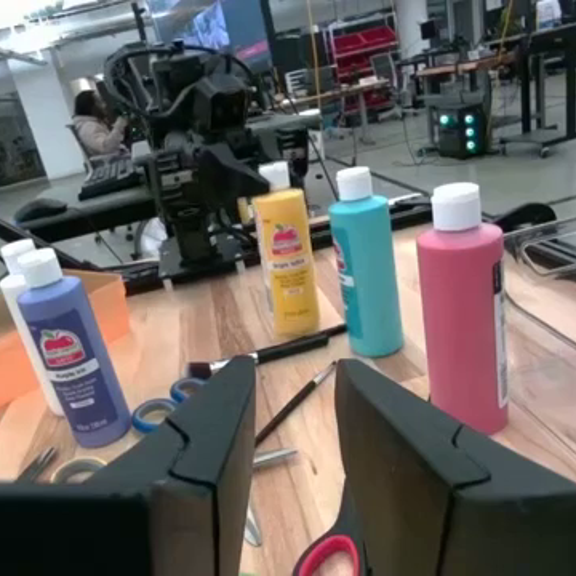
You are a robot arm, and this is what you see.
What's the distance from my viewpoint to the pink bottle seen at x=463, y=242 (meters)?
About 0.298 meters

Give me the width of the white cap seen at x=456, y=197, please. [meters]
About 0.027 meters

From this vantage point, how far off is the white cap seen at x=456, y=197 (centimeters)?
About 29.9 centimeters

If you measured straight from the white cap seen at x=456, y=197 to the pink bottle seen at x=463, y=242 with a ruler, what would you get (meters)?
About 0.026 meters

